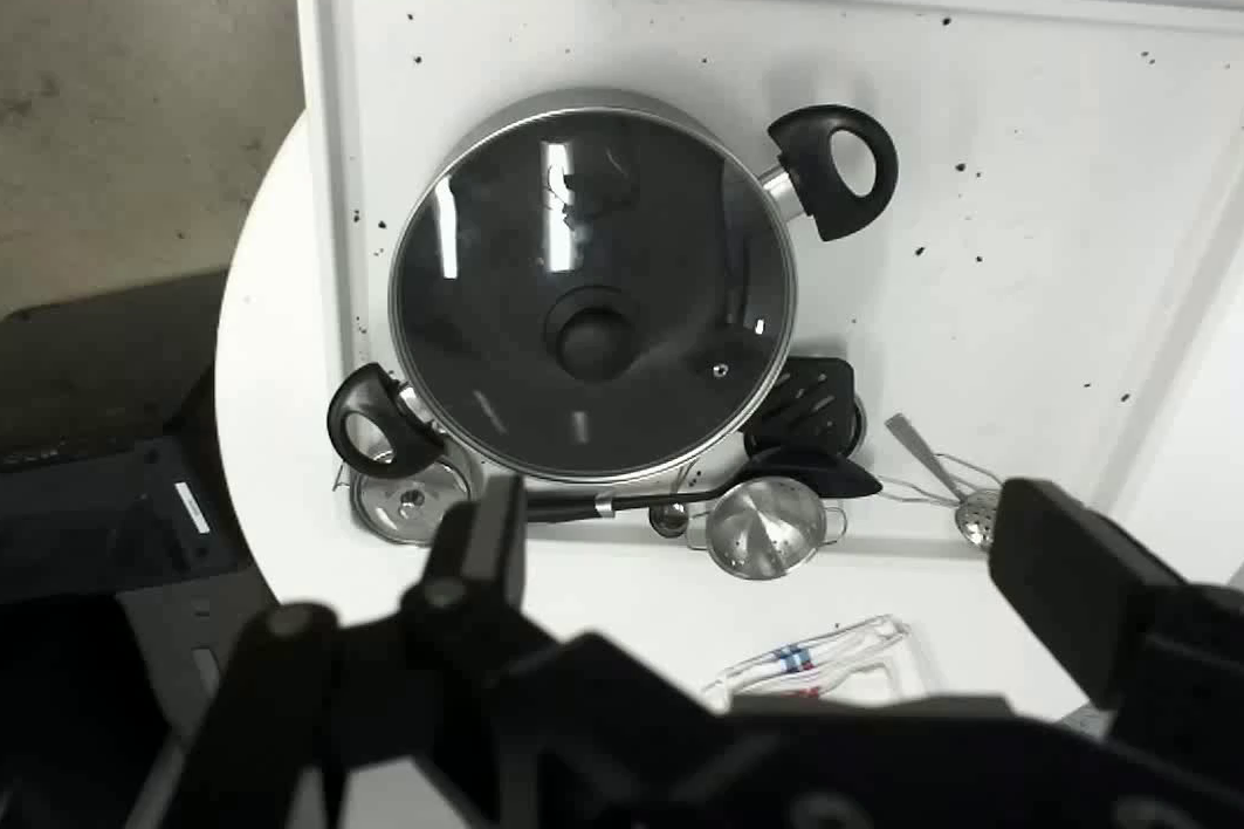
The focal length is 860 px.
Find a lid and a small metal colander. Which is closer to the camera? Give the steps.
Lid: at (595, 244), depth ≈ 51.4 cm
Small metal colander: at (764, 528), depth ≈ 68.0 cm
Compare the depths: 51.4 < 68.0
Closer to the camera: lid
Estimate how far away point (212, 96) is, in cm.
124.7
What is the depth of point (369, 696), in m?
0.111
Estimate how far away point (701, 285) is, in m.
0.528
